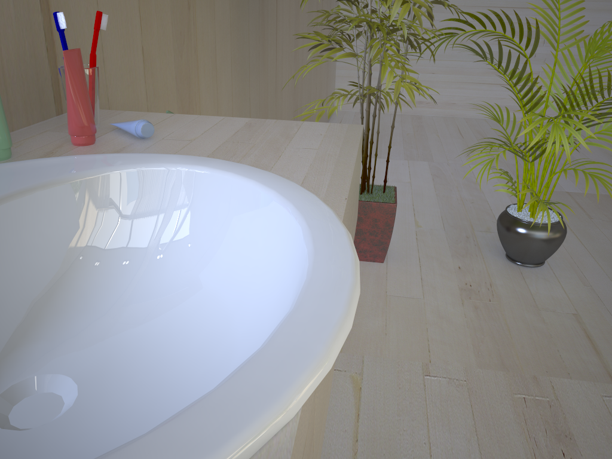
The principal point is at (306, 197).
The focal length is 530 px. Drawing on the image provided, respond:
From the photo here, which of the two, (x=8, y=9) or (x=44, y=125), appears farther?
(x=44, y=125)

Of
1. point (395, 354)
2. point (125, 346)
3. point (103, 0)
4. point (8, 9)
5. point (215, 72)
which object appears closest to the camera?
point (125, 346)

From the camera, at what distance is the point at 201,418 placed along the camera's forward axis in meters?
0.26

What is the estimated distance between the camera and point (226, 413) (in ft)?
0.86

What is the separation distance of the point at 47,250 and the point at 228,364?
258 mm

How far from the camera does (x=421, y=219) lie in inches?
99.7

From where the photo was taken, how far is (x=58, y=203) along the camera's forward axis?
0.59m

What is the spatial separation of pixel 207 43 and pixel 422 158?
10.1 ft

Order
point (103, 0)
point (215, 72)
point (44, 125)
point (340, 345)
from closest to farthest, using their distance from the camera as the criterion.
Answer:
point (340, 345) → point (44, 125) → point (103, 0) → point (215, 72)

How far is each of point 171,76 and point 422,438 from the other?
1112 millimetres

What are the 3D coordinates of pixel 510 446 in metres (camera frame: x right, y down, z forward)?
(0.48, 0.59, 1.25)

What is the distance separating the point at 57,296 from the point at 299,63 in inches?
120

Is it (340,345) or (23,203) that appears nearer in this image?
(340,345)

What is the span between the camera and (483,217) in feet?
8.45

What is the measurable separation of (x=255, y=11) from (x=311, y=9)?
1.71 m

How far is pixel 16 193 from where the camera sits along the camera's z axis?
548 millimetres

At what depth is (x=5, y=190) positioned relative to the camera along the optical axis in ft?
1.80

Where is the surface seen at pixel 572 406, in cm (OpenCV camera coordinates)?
(69, 54, 138)

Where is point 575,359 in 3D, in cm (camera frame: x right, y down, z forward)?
(80, 48, 156)

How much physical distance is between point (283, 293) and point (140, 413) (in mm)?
160

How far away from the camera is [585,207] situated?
348 cm

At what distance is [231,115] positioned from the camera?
2002mm

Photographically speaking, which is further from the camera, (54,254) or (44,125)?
(44,125)
